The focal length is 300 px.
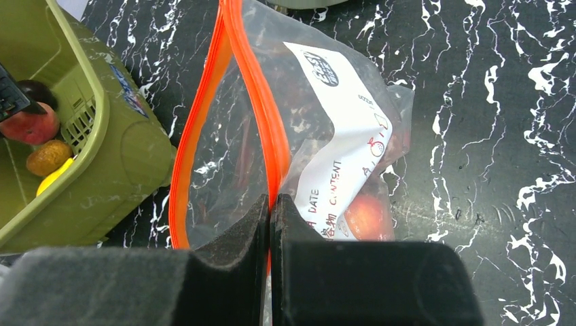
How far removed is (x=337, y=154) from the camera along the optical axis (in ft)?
0.499

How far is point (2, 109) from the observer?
408 millimetres

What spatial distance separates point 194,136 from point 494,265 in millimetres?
340

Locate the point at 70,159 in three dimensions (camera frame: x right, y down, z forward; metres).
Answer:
(-0.375, -0.010, 0.501)

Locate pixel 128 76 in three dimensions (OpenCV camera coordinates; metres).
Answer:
(-0.283, -0.159, 0.519)

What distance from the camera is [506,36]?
1.231ft

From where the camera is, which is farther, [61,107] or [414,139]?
[61,107]

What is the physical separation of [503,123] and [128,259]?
0.425m

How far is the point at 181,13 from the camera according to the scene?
56.7 cm

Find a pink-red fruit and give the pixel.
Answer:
(367,214)

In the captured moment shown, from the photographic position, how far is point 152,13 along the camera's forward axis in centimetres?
59.3

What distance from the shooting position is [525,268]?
308 mm

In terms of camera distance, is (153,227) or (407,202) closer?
(407,202)

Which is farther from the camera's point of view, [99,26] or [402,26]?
[99,26]

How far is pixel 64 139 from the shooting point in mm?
539

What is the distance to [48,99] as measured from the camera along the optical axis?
1.754ft

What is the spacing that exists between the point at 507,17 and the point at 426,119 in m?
0.172

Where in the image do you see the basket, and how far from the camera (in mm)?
(115, 149), 348 mm

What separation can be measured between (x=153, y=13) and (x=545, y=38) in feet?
2.146
